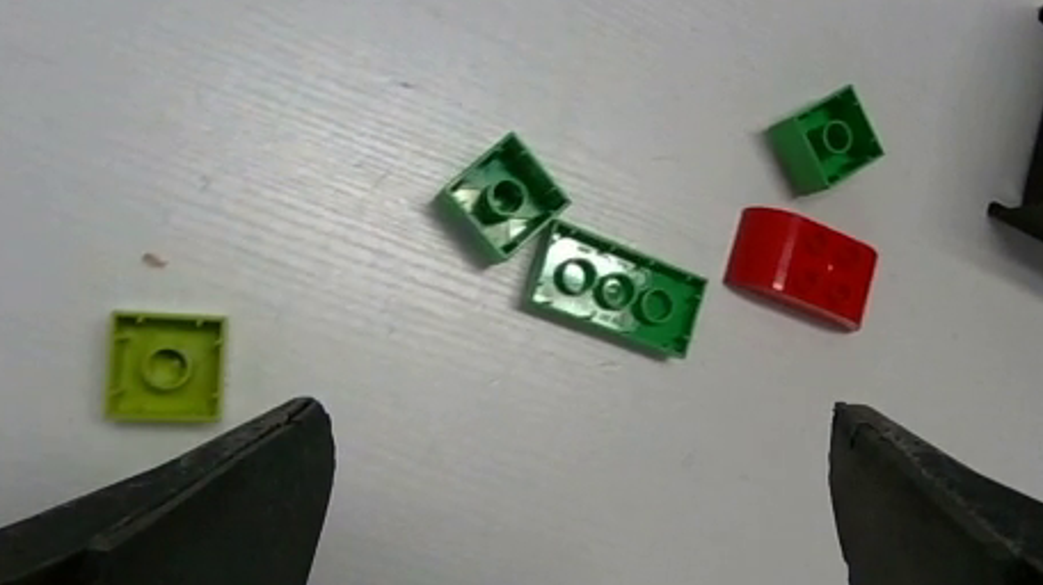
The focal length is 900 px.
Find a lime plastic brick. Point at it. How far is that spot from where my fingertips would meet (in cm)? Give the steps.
Where the fingertips would meet: at (577, 422), depth ~ 14.9 cm
Lime plastic brick: at (165, 357), depth ~ 27.0 cm
Ahead = object depth - fingertip depth = 27.0 - 14.9 = 12.1 cm
Right of the fingertips ~ -12.9 cm
Down from the fingertips ~ -0.6 cm
Distance = sqrt(ahead**2 + right**2 + down**2) = sqrt(12.1**2 + (-12.9)**2 + (-0.6)**2) = 17.7 cm
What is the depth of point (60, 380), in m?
0.272
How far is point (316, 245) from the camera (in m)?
0.301
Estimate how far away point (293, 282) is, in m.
0.298
